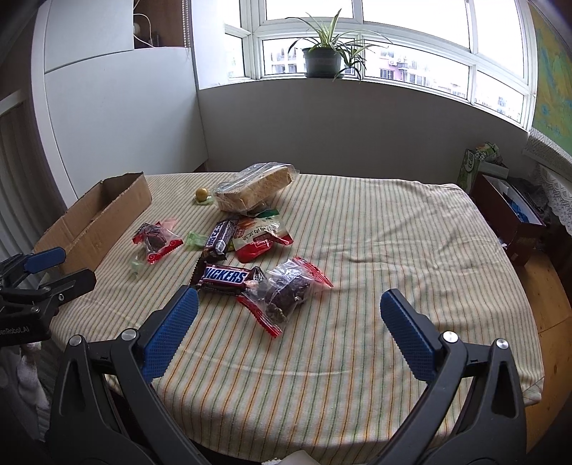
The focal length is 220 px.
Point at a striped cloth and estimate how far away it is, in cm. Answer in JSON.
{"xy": [330, 390], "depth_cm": 13.7}
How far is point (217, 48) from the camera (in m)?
0.741
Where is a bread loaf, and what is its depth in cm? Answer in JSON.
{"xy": [259, 181], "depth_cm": 30.7}
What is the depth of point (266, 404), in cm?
13.0
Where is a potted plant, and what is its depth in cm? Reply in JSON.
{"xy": [324, 57], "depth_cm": 58.1}
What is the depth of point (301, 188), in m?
0.383
